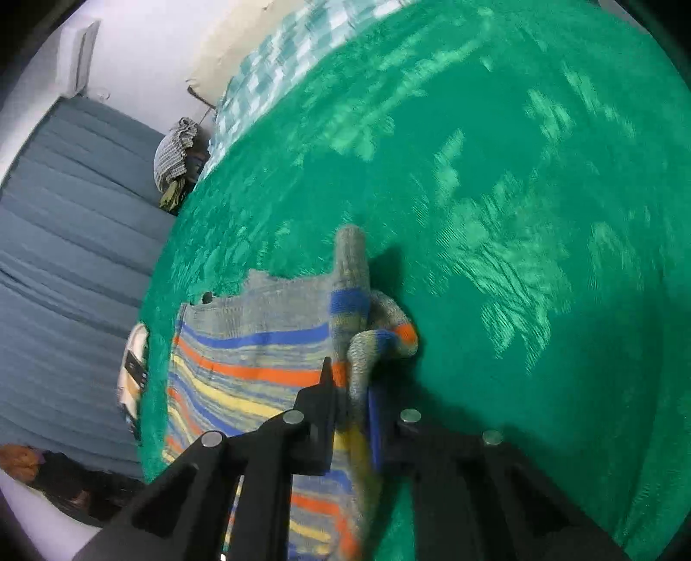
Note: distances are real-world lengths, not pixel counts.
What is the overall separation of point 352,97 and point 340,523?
0.337 meters

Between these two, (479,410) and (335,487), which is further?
(335,487)

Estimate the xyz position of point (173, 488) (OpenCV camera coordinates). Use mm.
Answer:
(-44, 48, 43)

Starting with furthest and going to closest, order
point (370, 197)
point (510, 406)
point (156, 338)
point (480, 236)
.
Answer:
point (156, 338), point (370, 197), point (480, 236), point (510, 406)

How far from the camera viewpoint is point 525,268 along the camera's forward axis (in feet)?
0.243

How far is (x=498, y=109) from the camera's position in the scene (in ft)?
0.318

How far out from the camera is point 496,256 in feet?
0.276

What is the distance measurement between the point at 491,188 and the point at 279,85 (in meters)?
0.935

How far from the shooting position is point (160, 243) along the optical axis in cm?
163.3

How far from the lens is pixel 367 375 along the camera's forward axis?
0.091 meters

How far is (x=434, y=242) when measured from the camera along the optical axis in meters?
0.104

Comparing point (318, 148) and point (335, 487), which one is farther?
point (318, 148)

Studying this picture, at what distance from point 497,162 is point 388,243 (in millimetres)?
64

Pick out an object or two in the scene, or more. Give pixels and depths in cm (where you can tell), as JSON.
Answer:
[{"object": "garment", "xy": [241, 375], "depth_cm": 17.7}, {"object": "grey-blue curtain", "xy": [64, 242]}]

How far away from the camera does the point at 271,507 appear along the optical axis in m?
0.042

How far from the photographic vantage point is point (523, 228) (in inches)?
3.06

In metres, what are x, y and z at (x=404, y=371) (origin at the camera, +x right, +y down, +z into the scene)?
(0.021, 0.029, 0.096)

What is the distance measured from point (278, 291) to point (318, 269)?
0.033 metres
